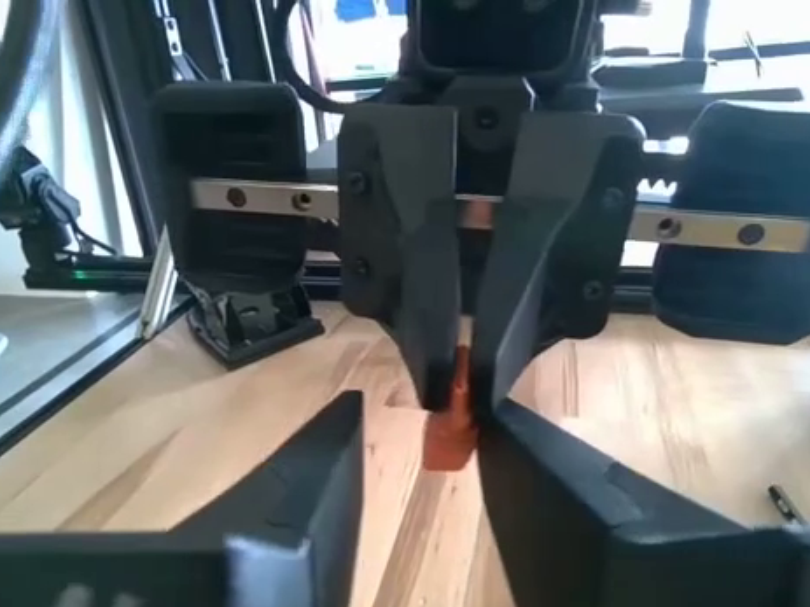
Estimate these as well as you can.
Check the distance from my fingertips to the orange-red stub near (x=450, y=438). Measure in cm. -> approximately 0.7 cm
